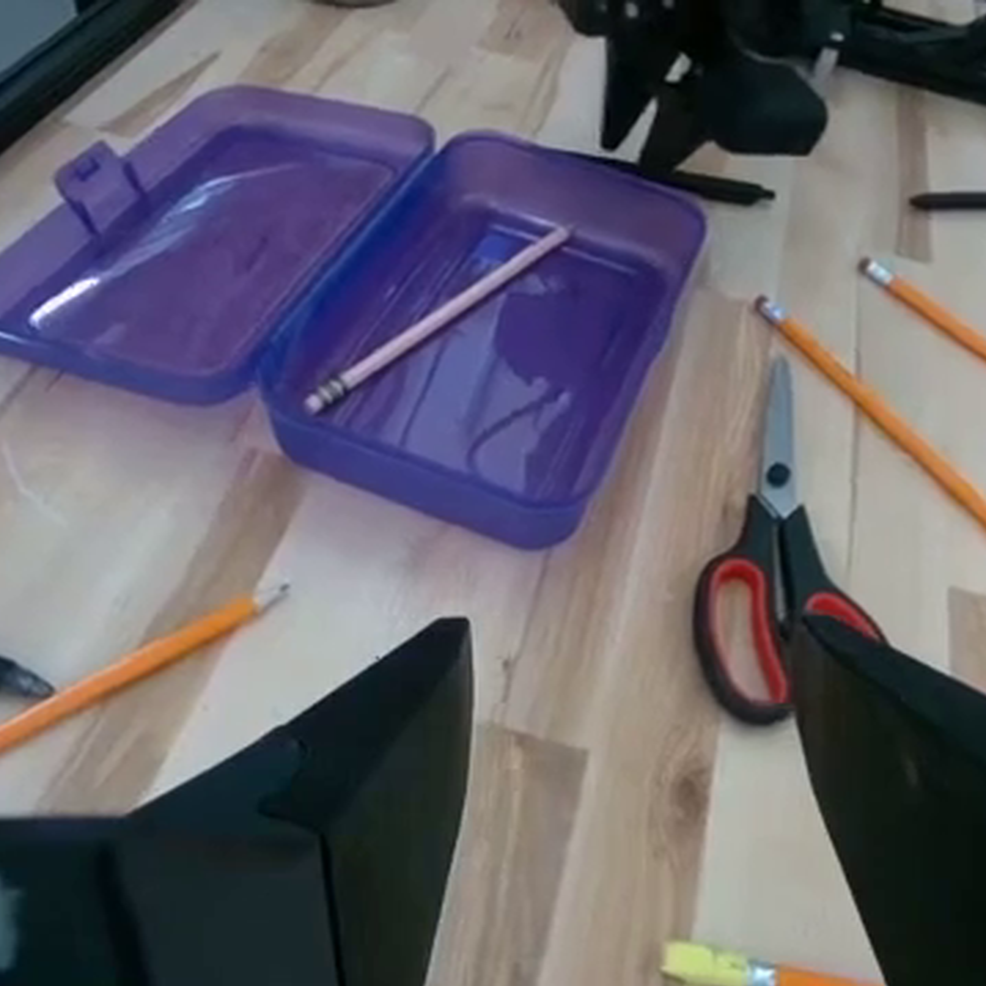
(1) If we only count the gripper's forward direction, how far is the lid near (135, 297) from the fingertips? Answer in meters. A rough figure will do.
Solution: about 0.31 meters
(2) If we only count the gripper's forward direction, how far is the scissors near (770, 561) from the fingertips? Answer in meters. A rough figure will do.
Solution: about 0.23 meters
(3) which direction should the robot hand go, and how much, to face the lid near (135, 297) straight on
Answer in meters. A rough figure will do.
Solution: 0.20 meters left, 0.01 meters up
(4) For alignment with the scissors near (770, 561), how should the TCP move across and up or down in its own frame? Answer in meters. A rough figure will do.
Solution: 0.07 meters right, 0.09 meters down
